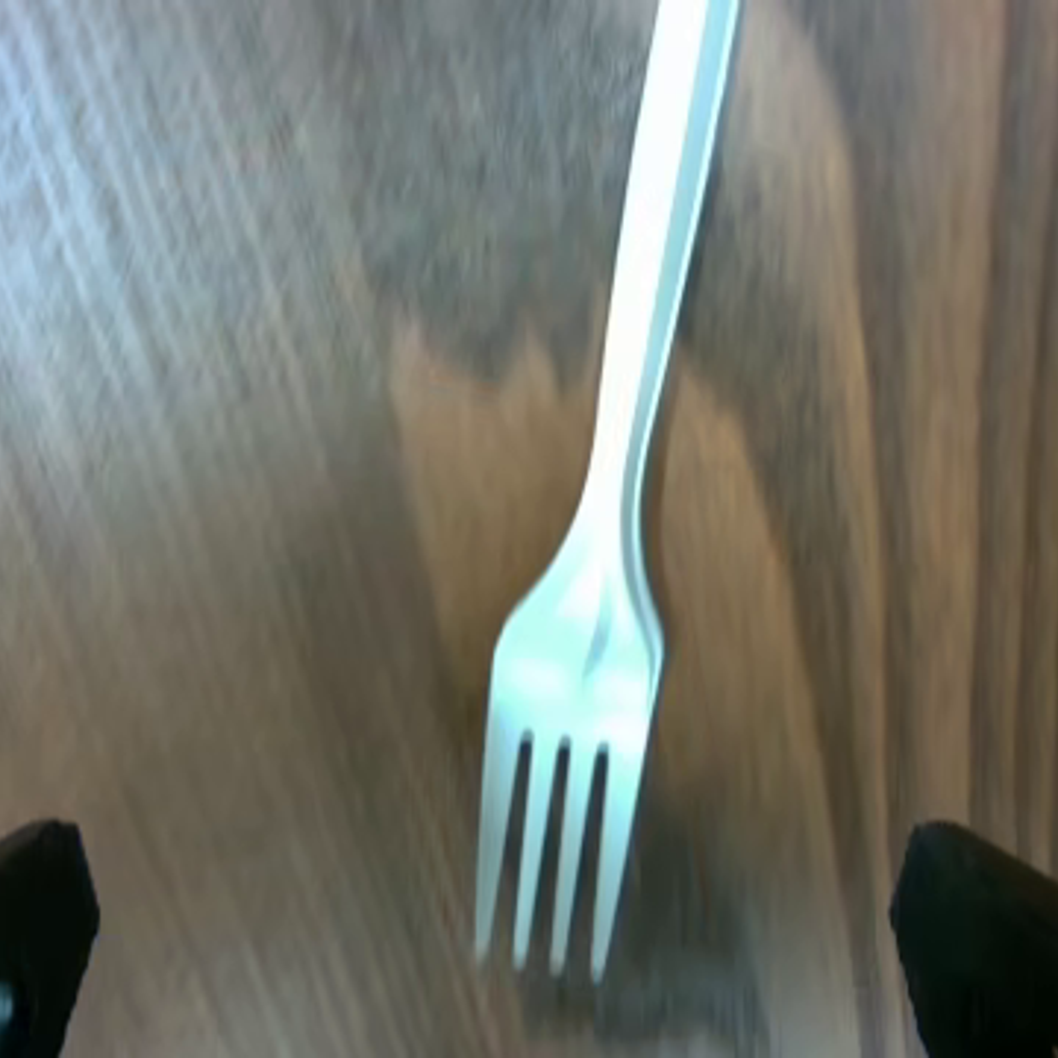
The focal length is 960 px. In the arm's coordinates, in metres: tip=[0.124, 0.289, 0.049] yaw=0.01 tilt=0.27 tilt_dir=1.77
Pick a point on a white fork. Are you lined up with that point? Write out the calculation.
White fork: at (624, 530)
Where the gripper would land: (517, 667)
Offset right in the image: about 0.017 m
Offset up in the image: about 0.024 m
Image right, in the arm's axes = (cos(yaw), sin(yaw)) = (cos(0.01), sin(0.01)) = (1.000, 0.010)
Image up, in the arm's axes = (-sin(yaw), cos(yaw)) = (-0.010, 1.000)
Move = offset right * image right + offset up * image up = 0.017 * (1.000, 0.010) + 0.024 * (-0.010, 1.000) = (0.017, 0.024) m
New position = tip + move = (0.124, 0.289) + (0.017, 0.024) = (0.141, 0.313) m
Distance to move = sqrt(0.017^2 + 0.024^2) = 0.029 m
Lined up (within 0.02 m)? 0.029 >= 0.02, so no
